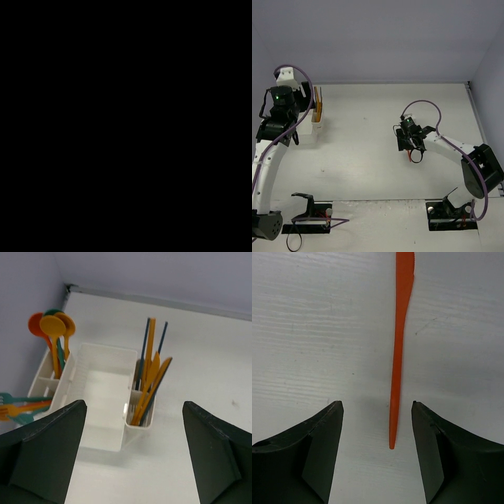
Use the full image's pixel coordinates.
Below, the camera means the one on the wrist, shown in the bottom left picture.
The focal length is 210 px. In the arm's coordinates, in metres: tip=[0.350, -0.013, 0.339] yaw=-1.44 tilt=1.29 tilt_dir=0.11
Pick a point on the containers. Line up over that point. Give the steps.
Containers: pixel (107, 350)
Going straight down, the gripper lands at: (129, 447)
Gap right in the picture ≈ -0.054 m
Gap up in the picture ≈ 0.188 m
Picture right, in the arm's axes = (cos(yaw), sin(yaw)) = (cos(-1.44), sin(-1.44)) = (0.130, -0.991)
Picture up, in the arm's axes = (-sin(yaw), cos(yaw)) = (0.991, 0.130)
Move = gap right × picture right + gap up × picture up = -0.054 × (0.130, -0.991) + 0.188 × (0.991, 0.130) = (0.179, 0.078) m
Goal = tip + move = (0.350, -0.013) + (0.179, 0.078) = (0.529, 0.065) m
Distance to move = √(0.179² + 0.078²) = 0.195 m
Already lined up (within 0.02 m)? 0.195 ≥ 0.02, so no
